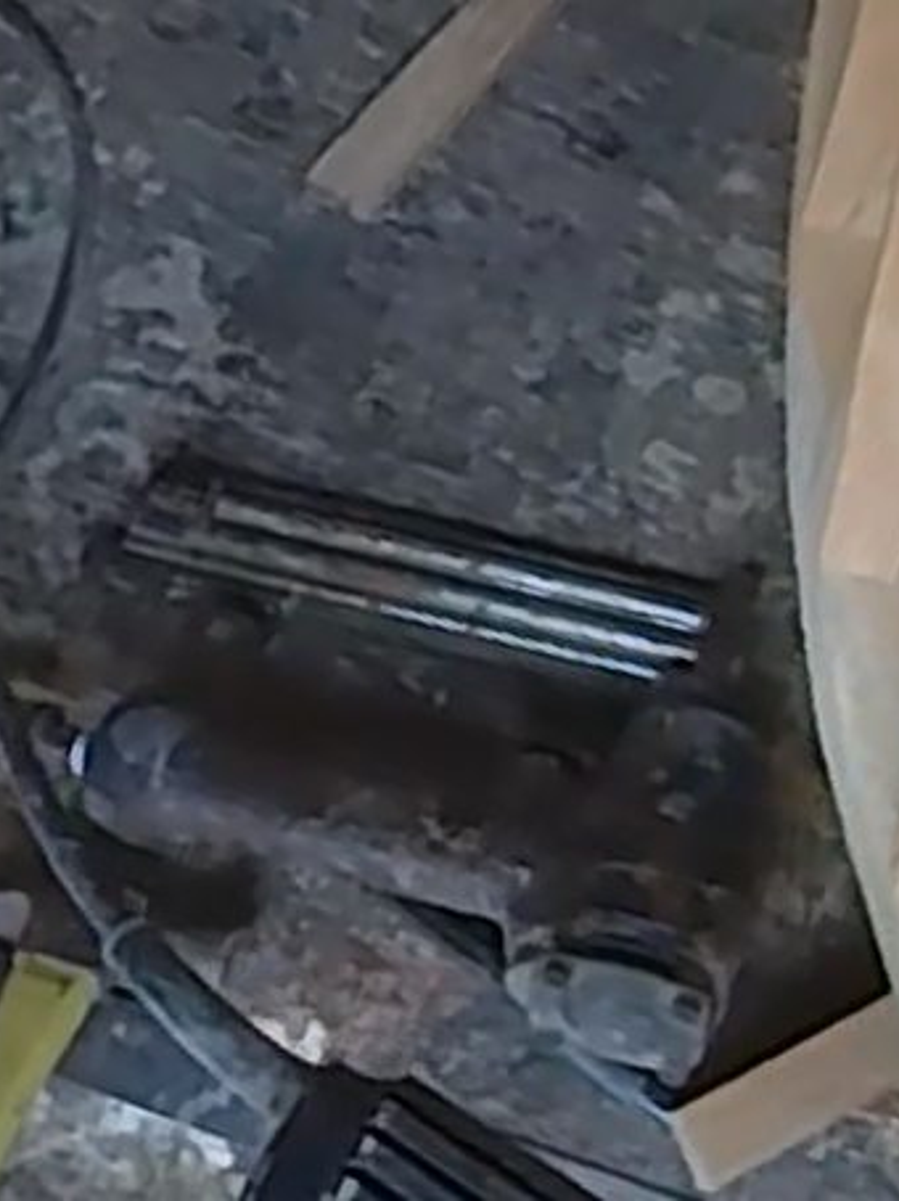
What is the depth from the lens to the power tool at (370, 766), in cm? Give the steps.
Opposite edges: (86, 728), (739, 893)
True size parallel to the image plane ≈ 19.7 cm
Apparent size = √((739 - 86)² + (893 - 728)²) = 674 px
Focal length ≈ 1940 px
Depth = focal length · true size / apparent size = 1940 · 19.7 / 674 = 56.7 cm
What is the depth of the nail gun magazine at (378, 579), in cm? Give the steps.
Opposite edges: (133, 505), (704, 646)
True size parallel to the image plane ≈ 19.2 cm
Apparent size = √((704 - 133)² + (646 - 505)²) = 588 px
Depth = focal length · true size / apparent size = 1940 · 19.2 / 588 = 63.3 cm
